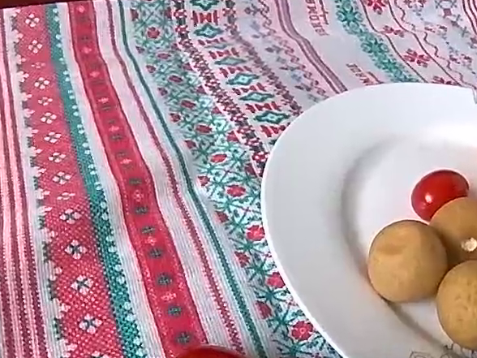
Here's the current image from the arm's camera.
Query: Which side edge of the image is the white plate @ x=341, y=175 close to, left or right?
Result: Right.
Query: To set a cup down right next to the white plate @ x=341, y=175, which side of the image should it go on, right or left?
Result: Right.
